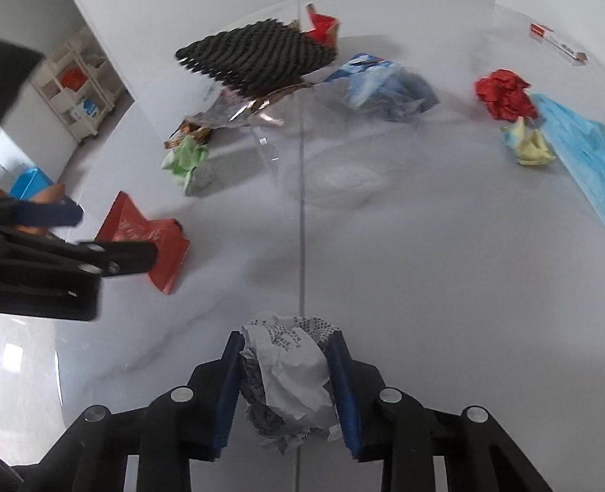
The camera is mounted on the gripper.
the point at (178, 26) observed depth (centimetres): 85
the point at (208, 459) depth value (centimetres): 6
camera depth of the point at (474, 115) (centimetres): 22
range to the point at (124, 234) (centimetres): 17
